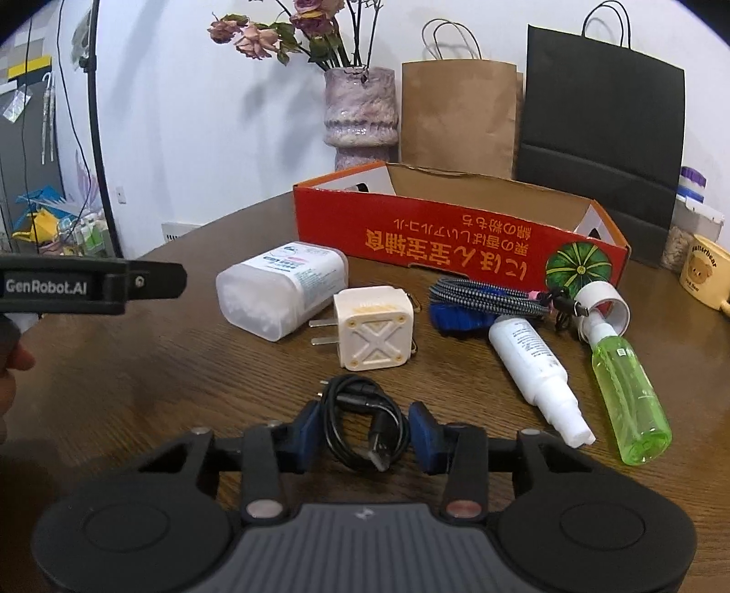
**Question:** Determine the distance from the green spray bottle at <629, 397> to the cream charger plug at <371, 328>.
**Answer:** 0.152 metres

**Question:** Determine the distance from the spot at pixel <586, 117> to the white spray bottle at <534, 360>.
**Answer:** 0.408 metres

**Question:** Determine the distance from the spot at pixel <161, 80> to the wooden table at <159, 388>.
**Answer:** 1.163 metres

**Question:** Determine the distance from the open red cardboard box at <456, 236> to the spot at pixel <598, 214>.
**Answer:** 0.219 metres

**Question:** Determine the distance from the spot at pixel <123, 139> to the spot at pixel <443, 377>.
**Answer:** 1.550 metres

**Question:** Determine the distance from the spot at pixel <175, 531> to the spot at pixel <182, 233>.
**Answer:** 1.246 metres

